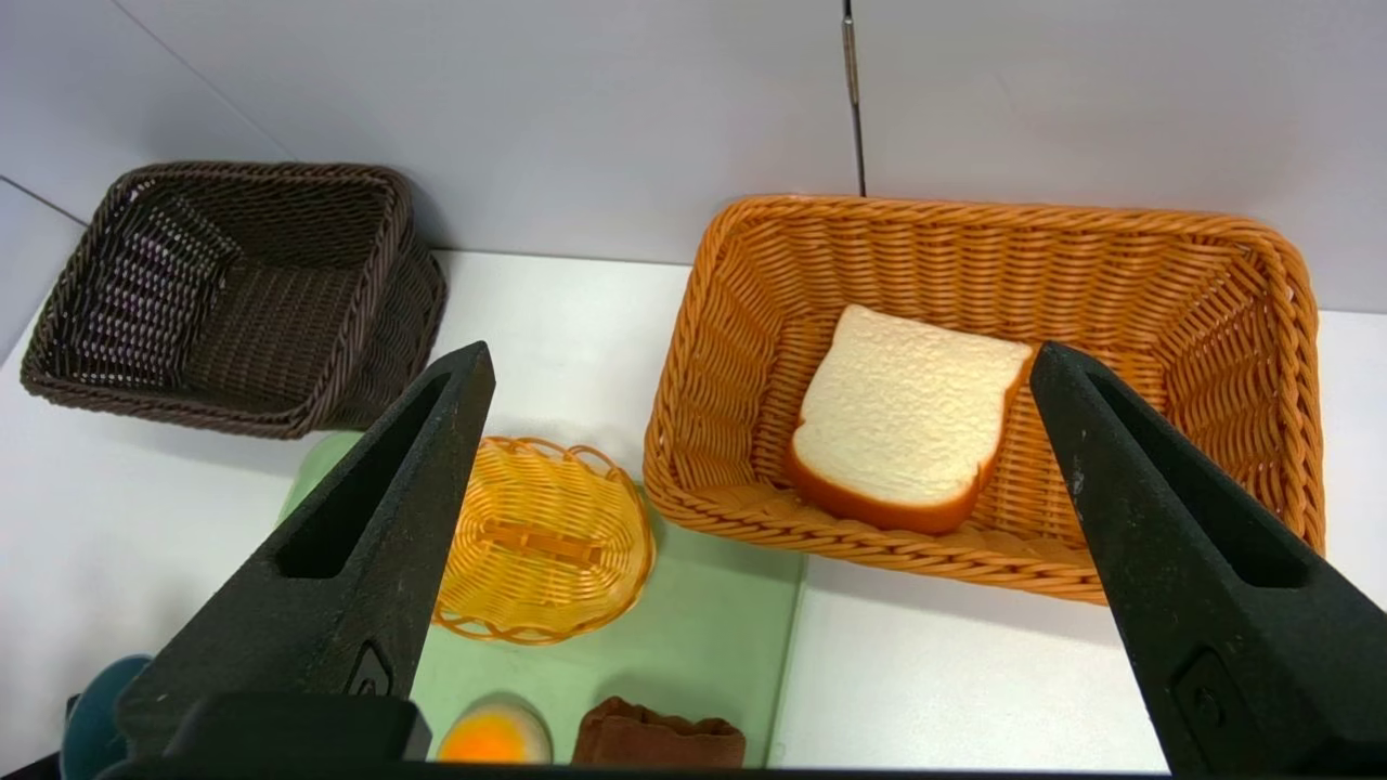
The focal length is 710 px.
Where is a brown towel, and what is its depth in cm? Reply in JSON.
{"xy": [629, 735], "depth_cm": 34.9}
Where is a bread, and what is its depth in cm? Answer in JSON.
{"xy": [917, 382], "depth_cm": 38.0}
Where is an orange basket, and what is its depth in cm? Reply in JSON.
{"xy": [1167, 290], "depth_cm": 36.7}
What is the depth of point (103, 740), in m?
0.380
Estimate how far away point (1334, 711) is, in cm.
6.0
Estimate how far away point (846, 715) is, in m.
0.376
